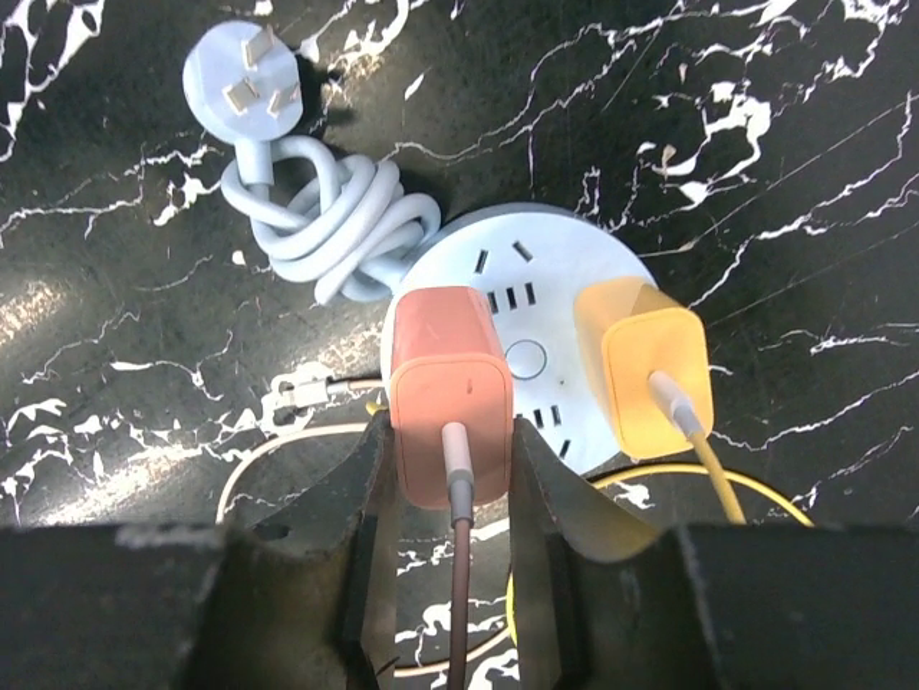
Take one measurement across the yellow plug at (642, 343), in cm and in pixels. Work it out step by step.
True size ≈ 5.5 cm
Endpoints: (628, 278), (668, 453)
Apparent size = sqrt((668 - 628)^2 + (453 - 278)^2) = 180 px
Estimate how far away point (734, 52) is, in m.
0.189
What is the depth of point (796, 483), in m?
0.233
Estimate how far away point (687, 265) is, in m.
0.211
